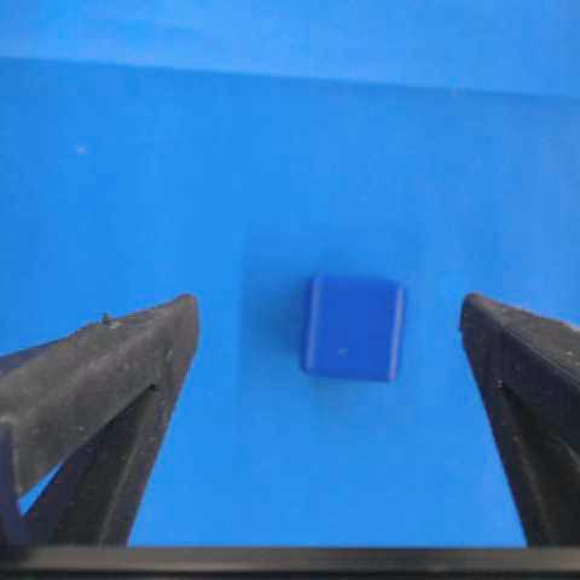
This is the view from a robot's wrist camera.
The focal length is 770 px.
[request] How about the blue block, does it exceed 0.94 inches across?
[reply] yes
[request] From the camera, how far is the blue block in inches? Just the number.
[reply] 12.2
